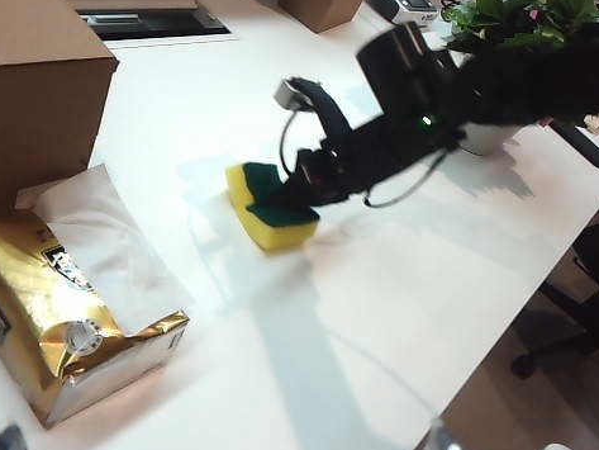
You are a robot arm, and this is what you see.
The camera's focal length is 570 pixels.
the spot at pixel 569,421 further from lens than the spot at pixel 293,285
Answer yes or no. Answer: yes
Seen from the camera, which is farther off, the spot at pixel 466,347 or the spot at pixel 356,384? Answer: the spot at pixel 466,347
Is it the spot at pixel 429,25 or the spot at pixel 386,45 that's closer to the camera? Answer: the spot at pixel 386,45
How much is the distance from the spot at pixel 386,45 to the spot at pixel 356,384? Answer: 297 millimeters
What's the range from the camera to the spot at pixel 186,151? Answer: 623 millimeters
How far from the spot at pixel 293,285 is the spot at pixel 466,347? Answer: 202 millimeters
